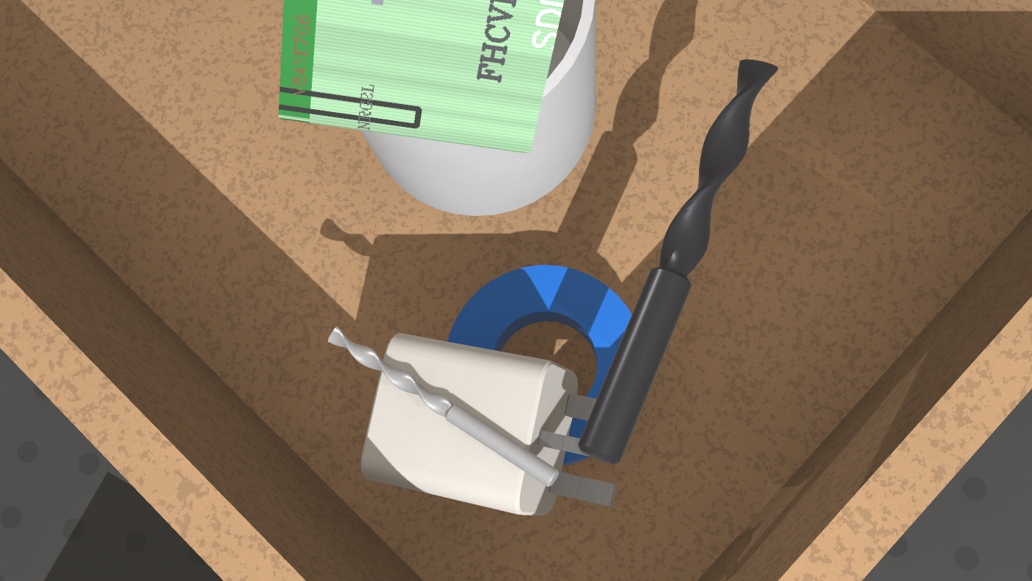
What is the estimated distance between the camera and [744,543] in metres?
0.325

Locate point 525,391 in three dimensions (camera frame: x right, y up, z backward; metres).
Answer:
(0.003, -0.027, -0.302)

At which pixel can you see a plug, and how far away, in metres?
(494, 399), 0.305 metres

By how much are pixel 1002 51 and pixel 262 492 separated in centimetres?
24.9

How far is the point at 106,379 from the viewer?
0.835 ft

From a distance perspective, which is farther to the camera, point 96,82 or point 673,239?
point 96,82

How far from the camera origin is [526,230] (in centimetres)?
37.5

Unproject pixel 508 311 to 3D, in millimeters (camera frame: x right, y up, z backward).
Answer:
(-2, -6, -351)

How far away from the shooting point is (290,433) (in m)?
0.368

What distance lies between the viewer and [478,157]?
0.315 metres

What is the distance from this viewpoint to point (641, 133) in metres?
0.378

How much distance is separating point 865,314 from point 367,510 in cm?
16.9

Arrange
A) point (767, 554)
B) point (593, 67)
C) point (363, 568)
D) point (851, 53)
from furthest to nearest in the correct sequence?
point (851, 53), point (593, 67), point (363, 568), point (767, 554)

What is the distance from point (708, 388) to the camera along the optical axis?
361 millimetres

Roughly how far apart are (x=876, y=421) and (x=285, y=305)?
0.620 ft

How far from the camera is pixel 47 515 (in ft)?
1.219

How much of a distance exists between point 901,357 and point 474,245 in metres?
0.138

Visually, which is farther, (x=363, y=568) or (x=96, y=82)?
(x=96, y=82)
